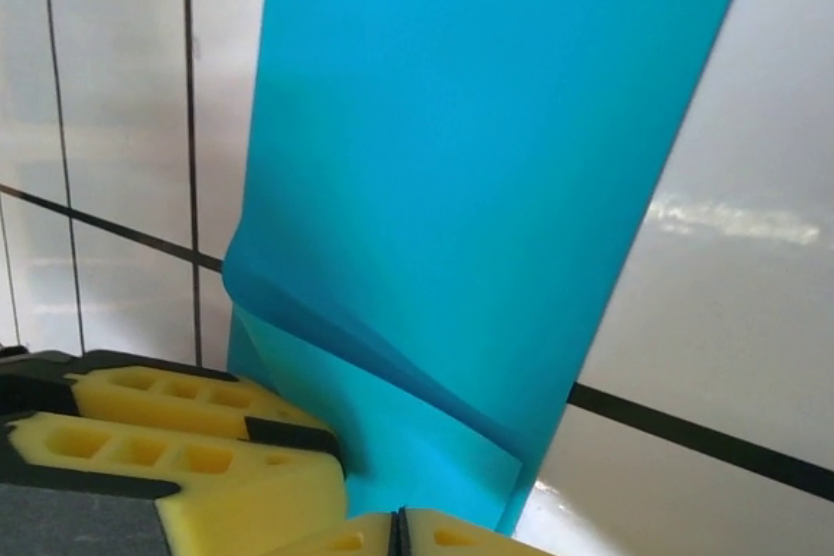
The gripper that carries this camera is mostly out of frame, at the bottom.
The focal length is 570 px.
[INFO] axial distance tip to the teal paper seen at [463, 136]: 3.4 centimeters
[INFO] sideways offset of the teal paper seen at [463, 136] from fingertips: 1.1 centimeters to the right
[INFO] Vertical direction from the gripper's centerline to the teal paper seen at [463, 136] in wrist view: up
